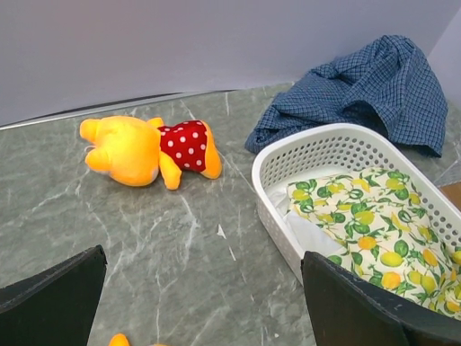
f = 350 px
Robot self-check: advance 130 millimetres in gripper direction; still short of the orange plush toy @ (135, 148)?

yes

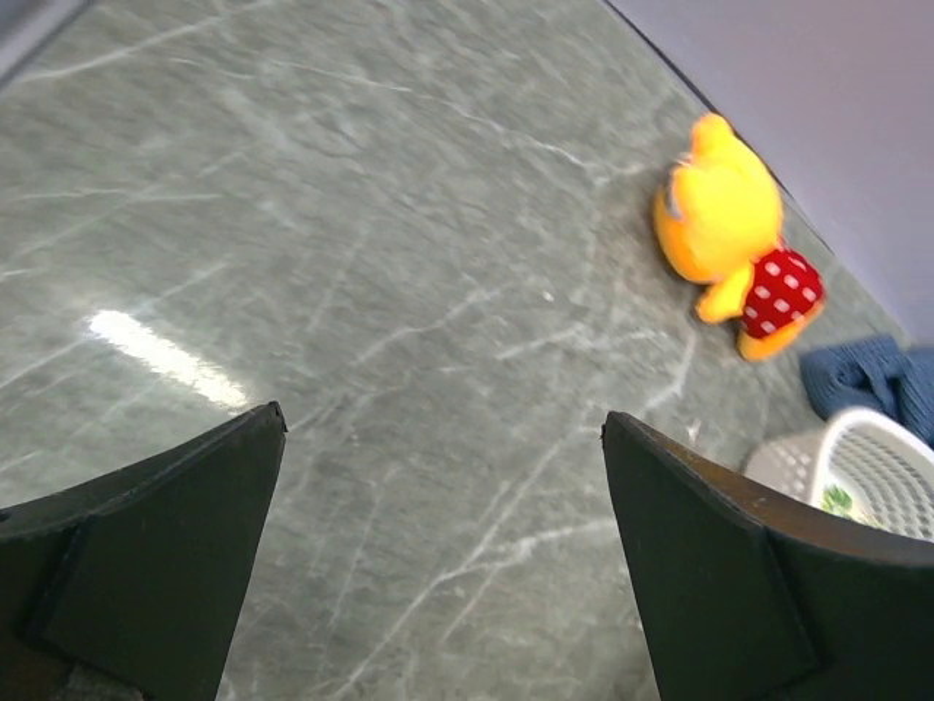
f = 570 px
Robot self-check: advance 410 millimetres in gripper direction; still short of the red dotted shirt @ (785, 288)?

no

